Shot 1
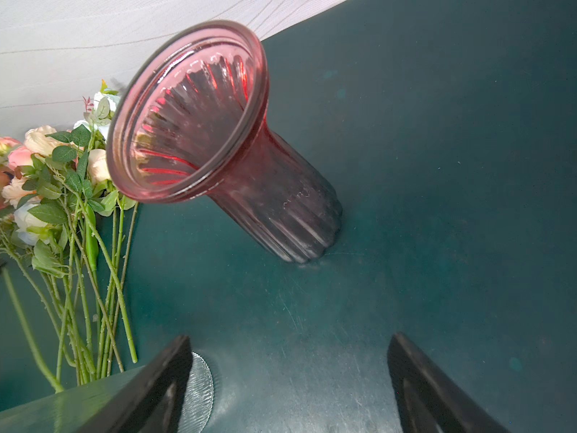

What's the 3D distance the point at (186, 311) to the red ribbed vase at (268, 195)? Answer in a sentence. The distance is about 25.2 cm.
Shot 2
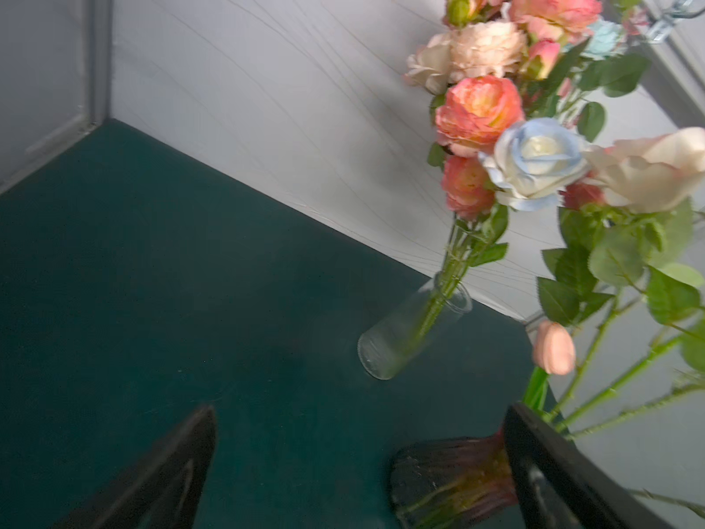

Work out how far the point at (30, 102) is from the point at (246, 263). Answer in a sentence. I'd say 34.7 cm.
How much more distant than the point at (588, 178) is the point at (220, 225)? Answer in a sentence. Depth difference is 29.3 cm.
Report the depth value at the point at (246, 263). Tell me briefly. 50.5 cm, roughly.
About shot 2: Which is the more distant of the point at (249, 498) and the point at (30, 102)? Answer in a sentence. That would be the point at (30, 102).
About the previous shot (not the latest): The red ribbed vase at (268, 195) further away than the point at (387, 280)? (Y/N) N.
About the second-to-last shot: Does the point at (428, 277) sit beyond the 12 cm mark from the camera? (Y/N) Y.
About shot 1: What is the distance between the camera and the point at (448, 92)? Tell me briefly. Maybe 30.5 cm.
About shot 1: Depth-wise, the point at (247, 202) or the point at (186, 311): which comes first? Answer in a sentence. The point at (247, 202) is in front.
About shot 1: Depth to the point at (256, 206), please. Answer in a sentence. It's roughly 17.8 cm from the lens.
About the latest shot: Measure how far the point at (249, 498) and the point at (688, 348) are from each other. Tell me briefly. About 40.8 cm apart.
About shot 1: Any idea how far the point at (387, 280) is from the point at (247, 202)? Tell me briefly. Around 18.2 cm, point to point.
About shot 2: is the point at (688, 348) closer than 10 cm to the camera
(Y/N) N.
